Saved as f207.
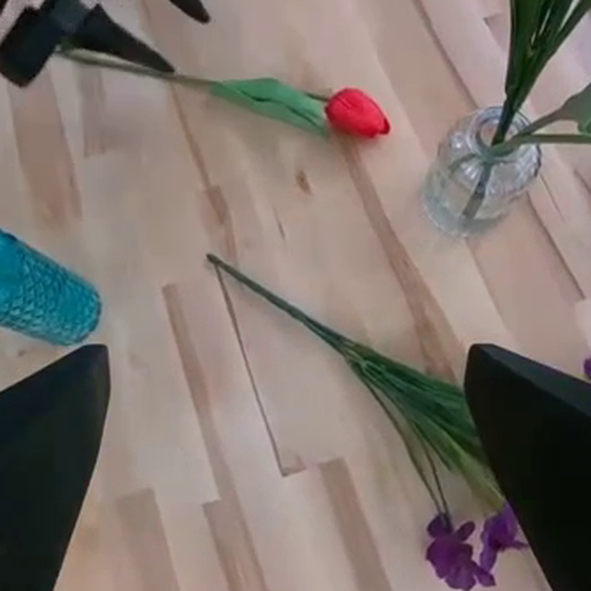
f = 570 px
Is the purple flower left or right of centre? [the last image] right
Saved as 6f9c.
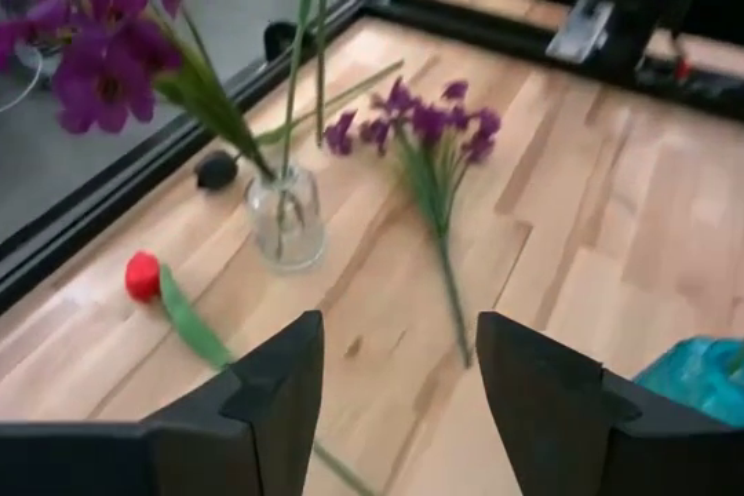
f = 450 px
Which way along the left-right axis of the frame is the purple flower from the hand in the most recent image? left
